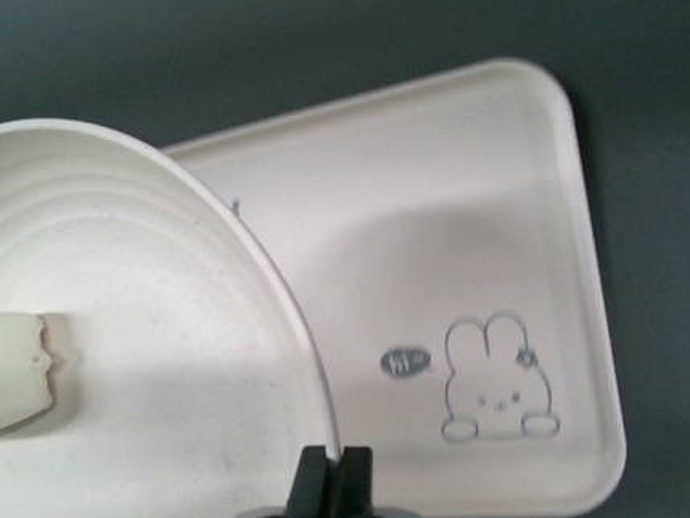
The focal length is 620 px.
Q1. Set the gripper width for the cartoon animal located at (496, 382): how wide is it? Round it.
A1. 0.05 metres.

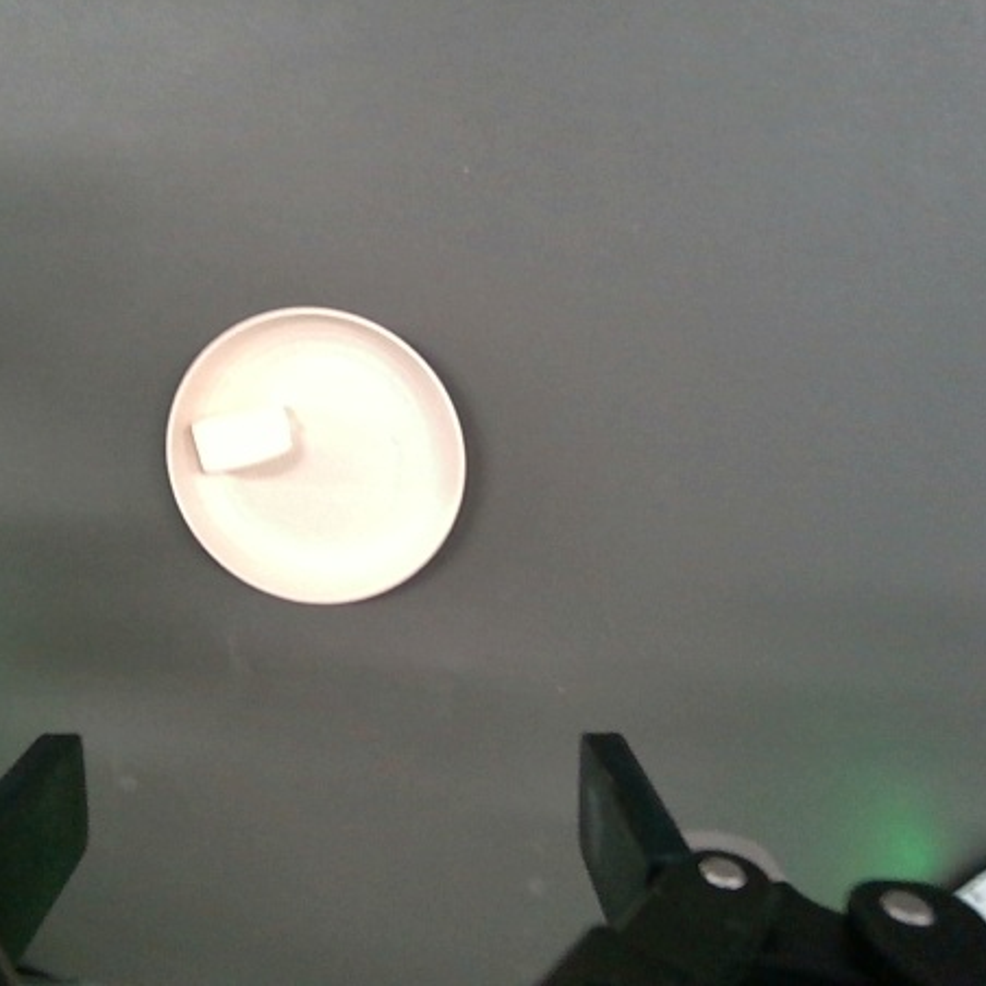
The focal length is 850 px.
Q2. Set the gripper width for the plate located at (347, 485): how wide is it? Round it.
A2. 0.20 metres.

